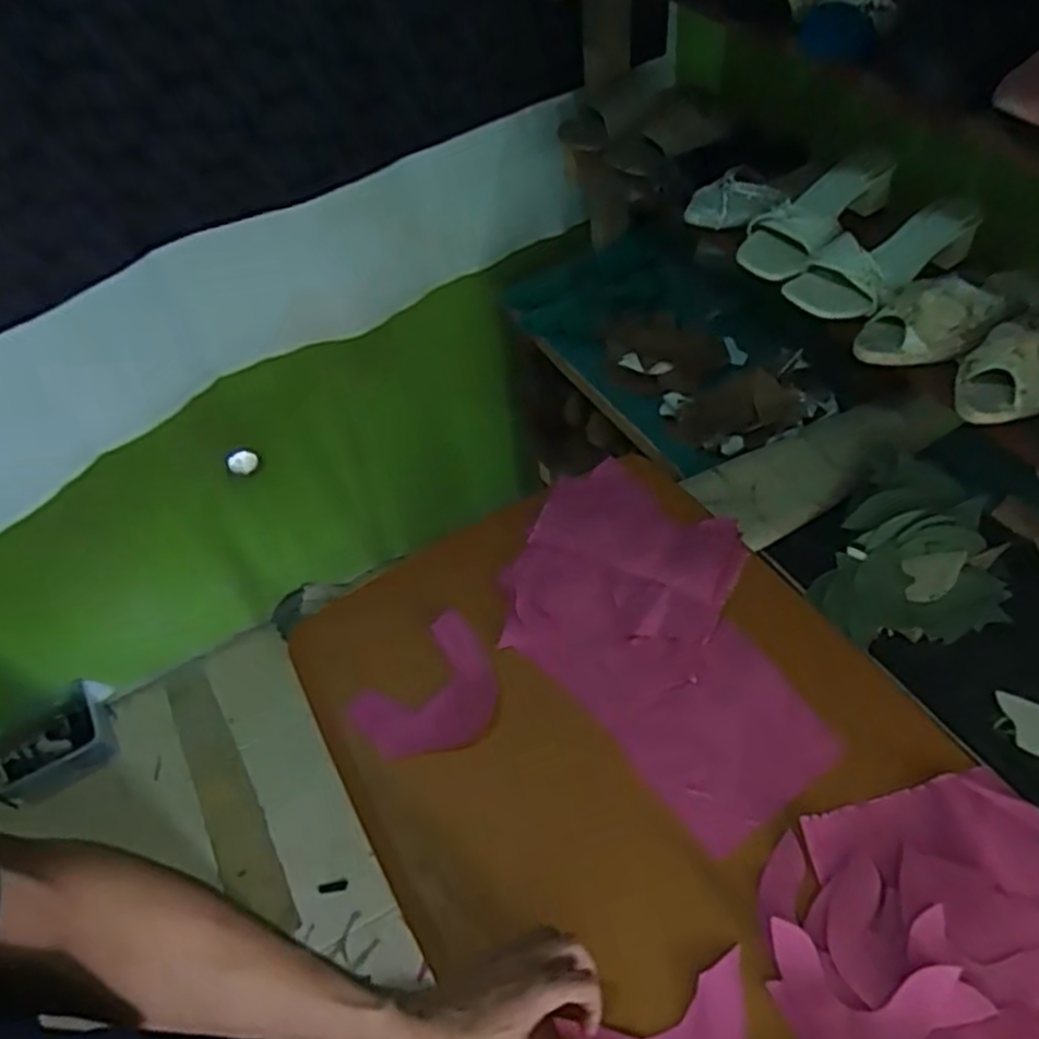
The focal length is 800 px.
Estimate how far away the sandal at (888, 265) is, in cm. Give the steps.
Edge pixels: (799, 308), (965, 209)
Actual span ~ 20.6 cm
Apparent span = sqrt((965 - 799)**2 + (308 - 209)**2) = 193 px
Depth = focal length * actual span / apparent span = 800 * 20.6 / 193 = 85.4 cm
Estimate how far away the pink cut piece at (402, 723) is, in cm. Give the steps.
Edge pixels: (379, 753), (486, 651)
Actual span ~ 14.1 cm
Apparent span = sqrt((486 - 379)**2 + (753 - 651)**2) = 148 px
Depth = focal length * actual span / apparent span = 800 * 14.1 / 148 = 76.2 cm
